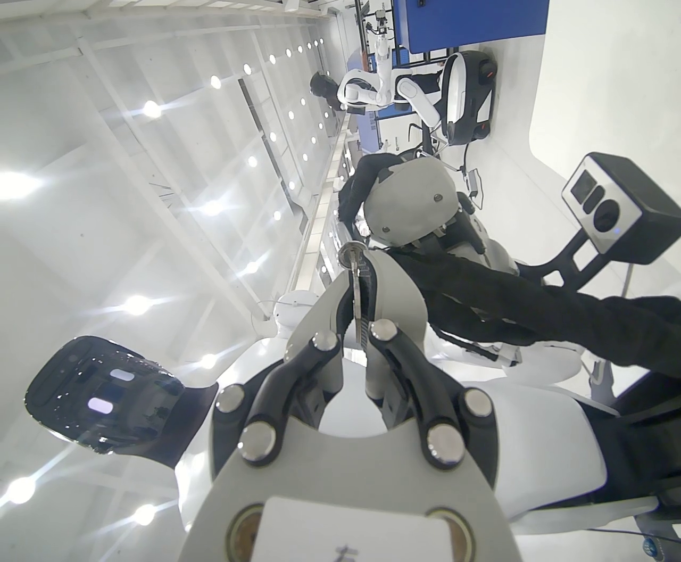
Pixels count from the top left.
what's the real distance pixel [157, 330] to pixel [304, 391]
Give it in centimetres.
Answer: 400.8
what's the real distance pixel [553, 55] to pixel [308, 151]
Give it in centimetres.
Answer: 654.1
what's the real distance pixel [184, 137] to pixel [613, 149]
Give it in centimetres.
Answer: 477.4
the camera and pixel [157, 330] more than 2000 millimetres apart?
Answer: Yes
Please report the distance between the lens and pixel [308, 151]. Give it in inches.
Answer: 250.3
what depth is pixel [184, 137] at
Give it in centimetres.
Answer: 374.7
